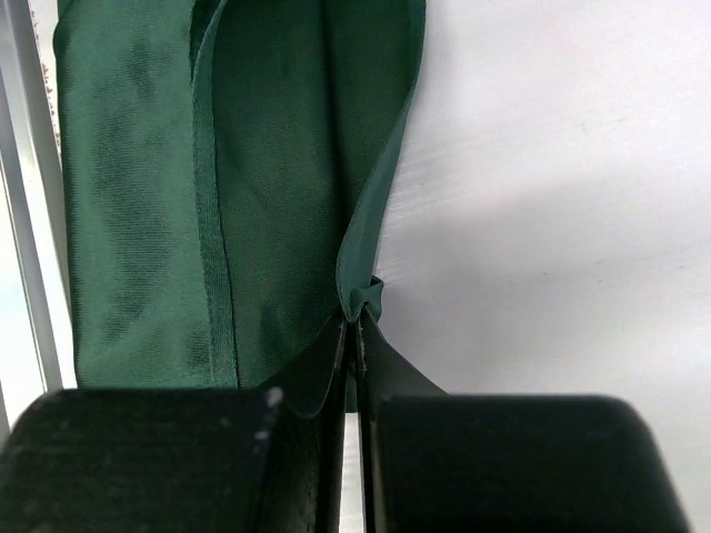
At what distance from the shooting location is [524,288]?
0.162 m

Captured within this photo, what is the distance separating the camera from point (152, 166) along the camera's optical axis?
0.178m

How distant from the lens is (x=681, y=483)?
0.497 feet

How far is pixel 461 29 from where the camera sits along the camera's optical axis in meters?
0.171

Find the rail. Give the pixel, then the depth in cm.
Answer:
(28, 167), 19.4 cm

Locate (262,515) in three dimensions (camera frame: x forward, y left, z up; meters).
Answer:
(0.034, 0.007, -0.019)

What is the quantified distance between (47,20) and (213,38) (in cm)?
9.0

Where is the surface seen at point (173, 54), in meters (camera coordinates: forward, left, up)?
(0.180, 0.076, 0.088)

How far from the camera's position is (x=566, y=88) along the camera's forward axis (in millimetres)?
164

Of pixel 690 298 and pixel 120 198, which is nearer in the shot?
pixel 690 298

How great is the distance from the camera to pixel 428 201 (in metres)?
0.169

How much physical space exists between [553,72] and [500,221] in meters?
0.061

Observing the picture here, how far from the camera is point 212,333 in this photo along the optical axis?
0.162m

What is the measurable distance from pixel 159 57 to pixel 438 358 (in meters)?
0.168

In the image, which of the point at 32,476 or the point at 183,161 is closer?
the point at 32,476

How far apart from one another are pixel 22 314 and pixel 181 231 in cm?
8.7

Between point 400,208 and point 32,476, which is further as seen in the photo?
point 400,208

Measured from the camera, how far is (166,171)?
0.177 meters
